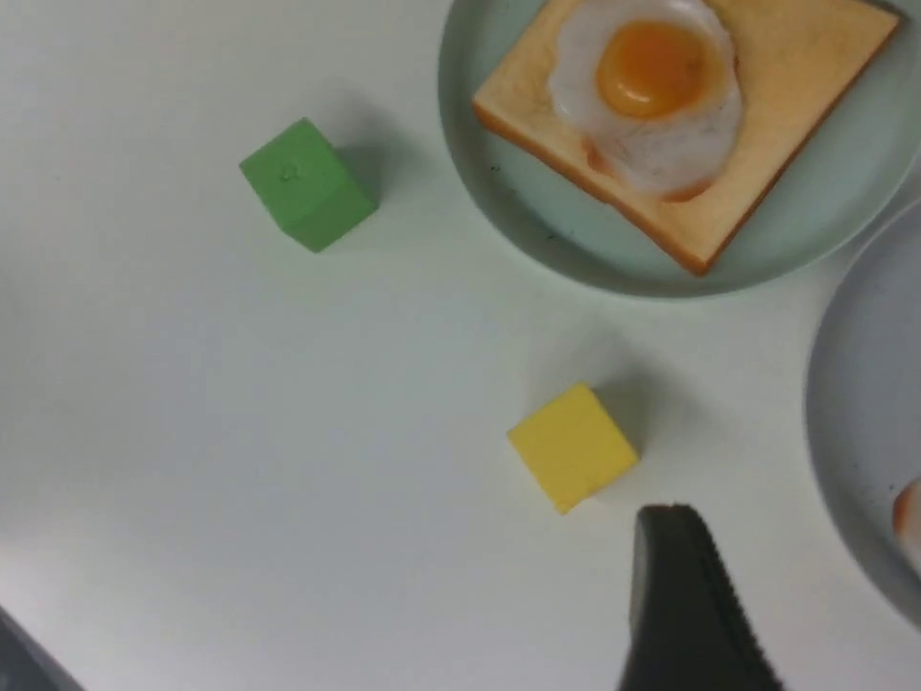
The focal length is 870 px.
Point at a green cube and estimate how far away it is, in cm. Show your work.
Pixel: (309, 190)
Edges: (270, 141), (342, 234)
Span in pixels = √((342 − 270)² + (234 − 141)²) = 118 px
True span ≈ 4.7 cm
Depth = focal length × true span ÷ span in pixels = 870 × 4.7 ÷ 118 = 34.7 cm
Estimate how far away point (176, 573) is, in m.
0.371
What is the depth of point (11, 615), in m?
0.385
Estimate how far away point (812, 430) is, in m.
0.311
